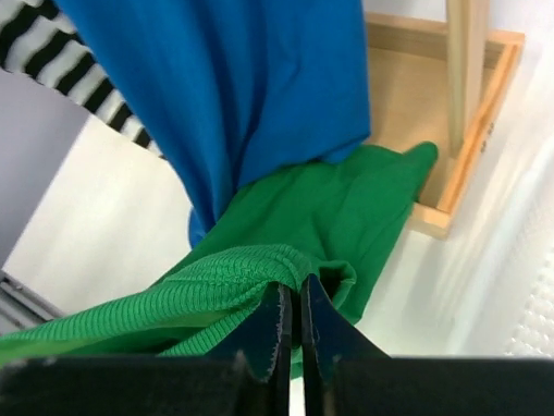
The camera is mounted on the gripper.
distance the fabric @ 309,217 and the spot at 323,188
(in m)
roughly 0.039 meters
